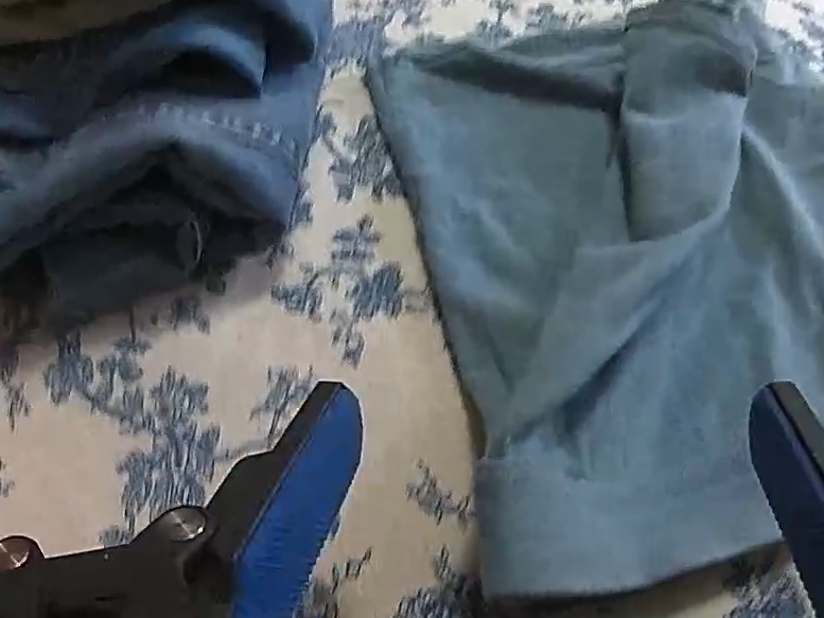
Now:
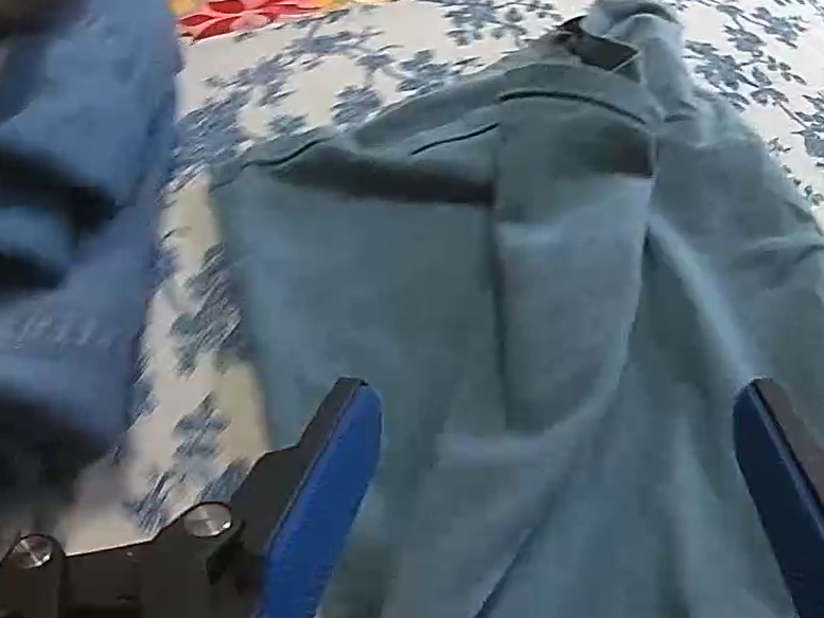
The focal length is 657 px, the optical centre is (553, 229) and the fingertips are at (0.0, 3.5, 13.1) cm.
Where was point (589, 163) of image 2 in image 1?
[698, 78]
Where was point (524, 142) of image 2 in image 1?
[646, 57]
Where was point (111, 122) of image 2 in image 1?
out of view
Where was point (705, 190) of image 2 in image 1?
[786, 115]
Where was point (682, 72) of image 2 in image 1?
[769, 33]
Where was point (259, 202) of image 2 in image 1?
[412, 86]
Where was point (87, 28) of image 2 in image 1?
out of view
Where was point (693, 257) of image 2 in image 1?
[776, 160]
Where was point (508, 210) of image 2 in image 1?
[633, 103]
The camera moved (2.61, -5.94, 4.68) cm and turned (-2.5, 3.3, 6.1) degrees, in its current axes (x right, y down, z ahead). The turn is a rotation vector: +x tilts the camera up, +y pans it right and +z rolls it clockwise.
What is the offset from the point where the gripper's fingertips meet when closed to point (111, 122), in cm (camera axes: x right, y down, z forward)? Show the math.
Match in image 1: out of view, so can't triangulate
Depth: about 17.5 cm
Right of the camera: about -14.3 cm
Down from the camera: about -3.5 cm
From the fingertips = (right, down, depth) - fingertips = (-14.3, -3.5, 17.5) - (0.0, 3.5, 13.1) = (-14.3, -7.0, 4.4) cm
Is that point where the fingertips would close? no
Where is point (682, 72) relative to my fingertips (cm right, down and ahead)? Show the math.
Match in image 1: (769, 33)
Lens distortion: too large to triangulate
Depth: about 27.5 cm
Right of the camera: about 5.6 cm
Down from the camera: about -6.8 cm
From the fingertips = (right, down, depth) - fingertips = (5.6, -6.8, 27.5) - (0.0, 3.5, 13.1) = (5.6, -10.3, 14.4) cm
Is that point where the fingertips would close? no
